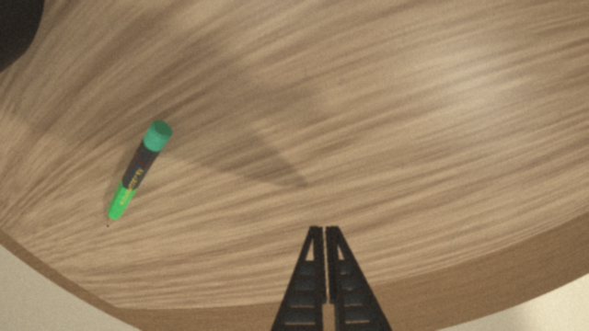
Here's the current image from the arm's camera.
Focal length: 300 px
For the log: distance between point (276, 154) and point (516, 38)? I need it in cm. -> 10.3 centimeters
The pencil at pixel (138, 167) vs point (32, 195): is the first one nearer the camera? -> yes
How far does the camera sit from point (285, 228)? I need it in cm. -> 15.6 centimeters
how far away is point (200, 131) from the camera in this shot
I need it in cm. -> 11.2 centimeters
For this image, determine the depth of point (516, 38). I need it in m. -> 0.077 meters
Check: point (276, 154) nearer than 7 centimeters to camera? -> no
